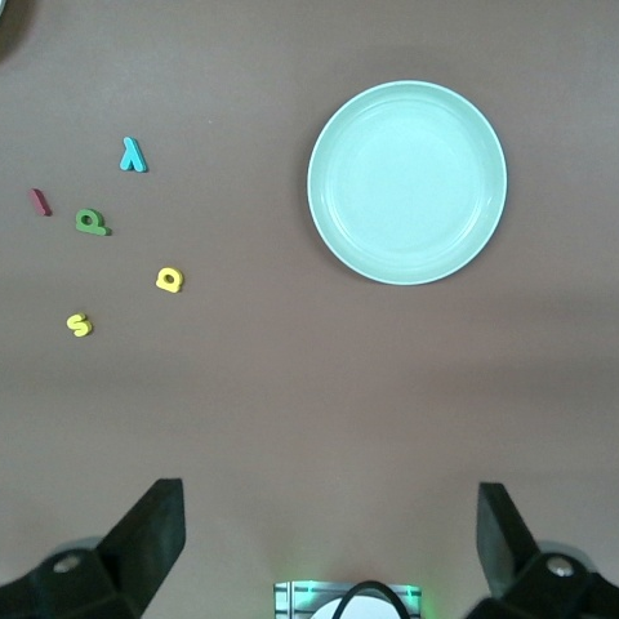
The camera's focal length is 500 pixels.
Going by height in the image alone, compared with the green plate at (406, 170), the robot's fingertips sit lower.
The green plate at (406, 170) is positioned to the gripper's right.
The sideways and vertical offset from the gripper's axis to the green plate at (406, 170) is 5.4 centimetres to the right and 16.3 centimetres up.
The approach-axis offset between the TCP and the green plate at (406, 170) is 37.1 centimetres.
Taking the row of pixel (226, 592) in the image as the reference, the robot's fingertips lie above it.
